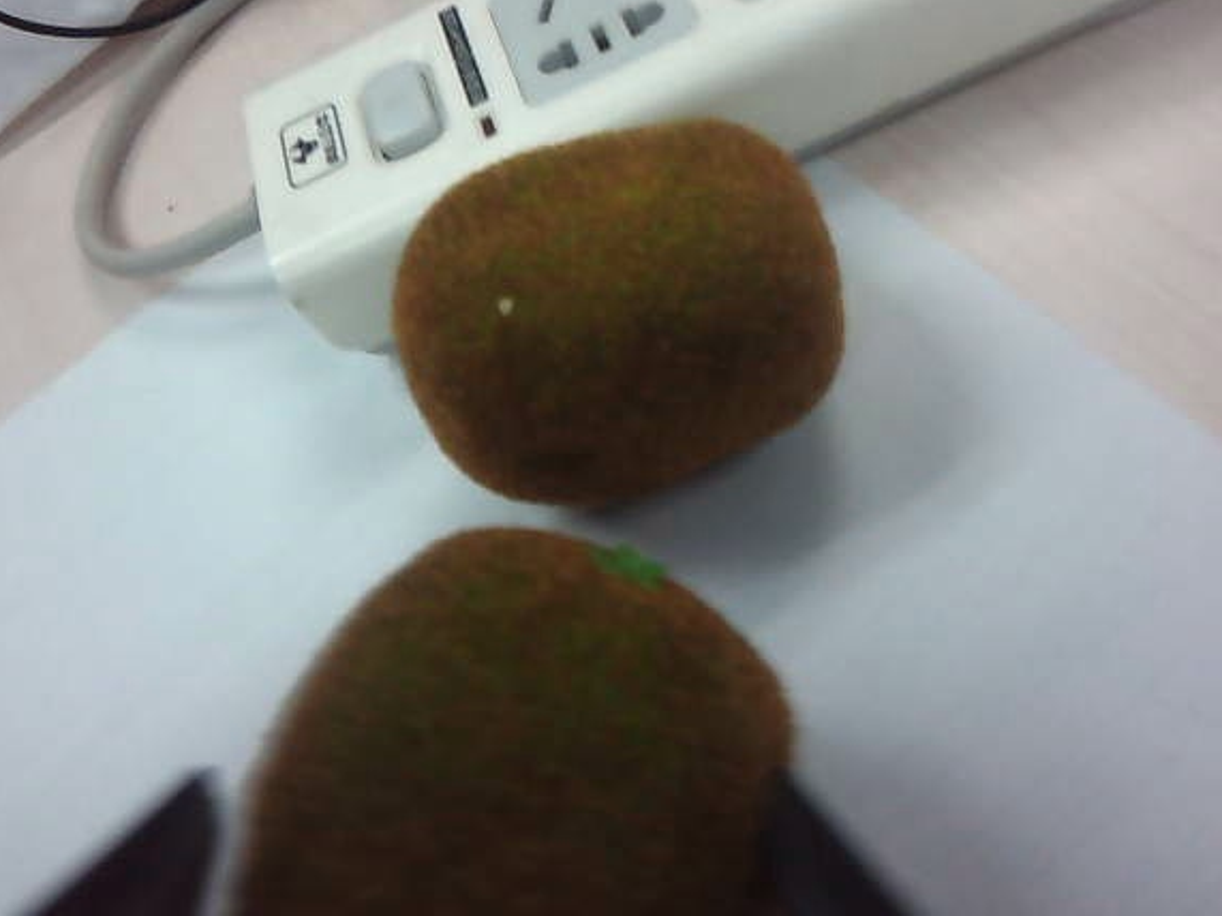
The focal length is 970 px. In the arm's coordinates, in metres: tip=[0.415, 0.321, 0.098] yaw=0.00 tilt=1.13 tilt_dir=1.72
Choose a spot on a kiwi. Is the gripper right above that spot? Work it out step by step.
Kiwi: at (531, 733)
Spot straight below the gripper: (493, 777)
Gap right in the image ~ 0.007 m
Gap up in the image ~ 0.002 m
Image right, in the arm's axes = (cos(yaw), sin(yaw)) = (cos(0.00), sin(0.00)) = (1.000, 0.000)
Image up, in the arm's axes = (-sin(yaw), cos(yaw)) = (0.000, 1.000)
Move = gap right * image right + gap up * image up = 0.007 * (1.000, 0.000) + 0.002 * (0.000, 1.000) = (0.007, 0.002) m
Goal = tip + move = (0.415, 0.321) + (0.007, 0.002) = (0.422, 0.323) m
Length of the move = sqrt(0.007**2 + 0.002**2) = 0.007 m
Lined up (within 0.02 m)? 0.007 < 0.02, so yes
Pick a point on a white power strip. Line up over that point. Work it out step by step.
White power strip: at (797, 16)
Spot straight below the gripper: (493, 777)
Gap right in the image ~ 0.038 m
Gap up in the image ~ 0.125 m
Image right, in the arm's axes = (cos(yaw), sin(yaw)) = (cos(0.00), sin(0.00)) = (1.000, 0.000)
Image up, in the arm's axes = (-sin(yaw), cos(yaw)) = (0.000, 1.000)
Move = gap right * image right + gap up * image up = 0.038 * (1.000, 0.000) + 0.125 * (0.000, 1.000) = (0.038, 0.125) m
Goal = tip + move = (0.415, 0.321) + (0.038, 0.125) = (0.453, 0.446) m
Length of the move = sqrt(0.038**2 + 0.125**2) = 0.131 m
Lined up before moving (within 0.02 m)? 0.131 >= 0.02, so no
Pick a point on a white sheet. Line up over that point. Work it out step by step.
White sheet: at (991, 561)
Spot straight below the gripper: (493, 777)
Gap right in the image ~ 0.055 m
Gap up in the image ~ 0.040 m
Image right, in the arm's axes = (cos(yaw), sin(yaw)) = (cos(0.00), sin(0.00)) = (1.000, 0.000)
Image up, in the arm's axes = (-sin(yaw), cos(yaw)) = (0.000, 1.000)
Move = gap right * image right + gap up * image up = 0.055 * (1.000, 0.000) + 0.040 * (0.000, 1.000) = (0.055, 0.040) m
Goal = tip + move = (0.415, 0.321) + (0.055, 0.040) = (0.470, 0.361) m
Length of the move = sqrt(0.055**2 + 0.040**2) = 0.068 m
Lined up before moving (within 0.02 m)? 0.068 >= 0.02, so no
